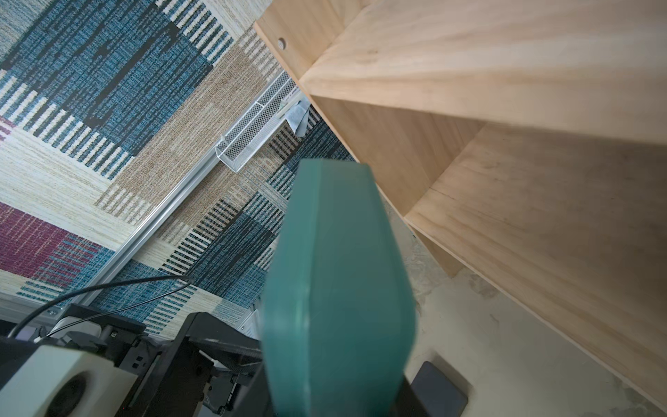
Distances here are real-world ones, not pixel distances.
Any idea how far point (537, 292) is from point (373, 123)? about 211 millimeters
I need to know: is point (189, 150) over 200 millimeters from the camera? yes
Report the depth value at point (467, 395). about 355 millimeters
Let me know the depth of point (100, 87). about 454 millimeters
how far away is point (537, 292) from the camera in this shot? about 202 millimeters
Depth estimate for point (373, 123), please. about 257 millimeters
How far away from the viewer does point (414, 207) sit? about 331 millimeters
